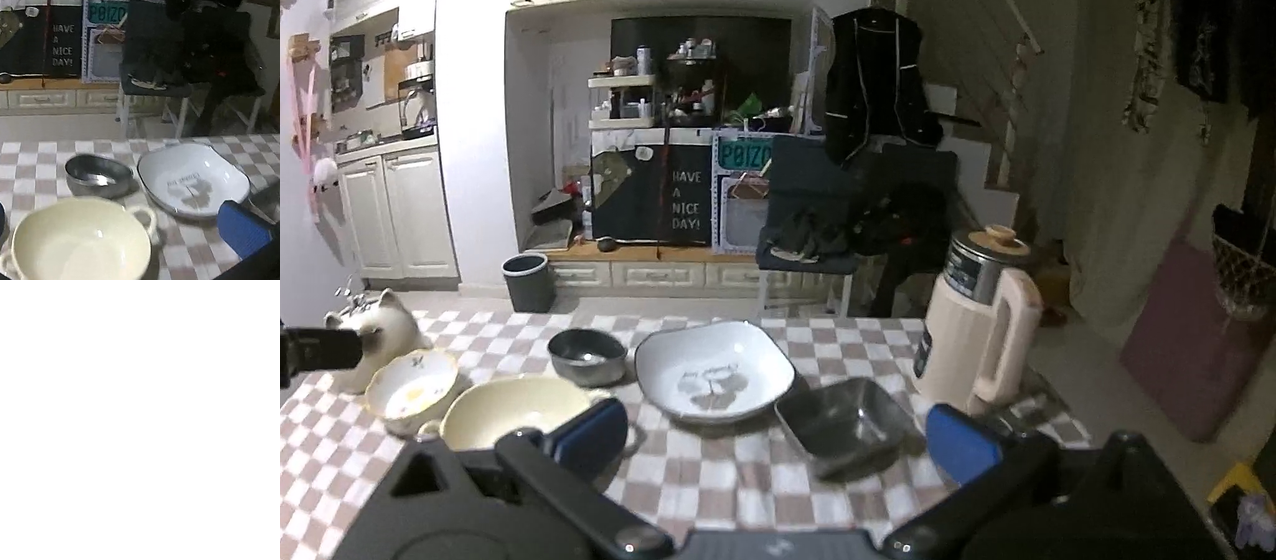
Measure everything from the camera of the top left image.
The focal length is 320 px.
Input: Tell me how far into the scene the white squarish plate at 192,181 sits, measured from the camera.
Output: 0.62 m
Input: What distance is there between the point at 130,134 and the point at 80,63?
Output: 0.60 m
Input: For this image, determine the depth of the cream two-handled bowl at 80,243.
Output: 0.46 m
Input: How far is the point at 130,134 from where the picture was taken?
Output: 2.16 m
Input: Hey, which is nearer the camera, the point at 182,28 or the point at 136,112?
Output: The point at 182,28
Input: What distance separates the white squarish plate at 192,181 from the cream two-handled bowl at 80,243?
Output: 0.26 m
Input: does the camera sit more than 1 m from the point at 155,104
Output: Yes
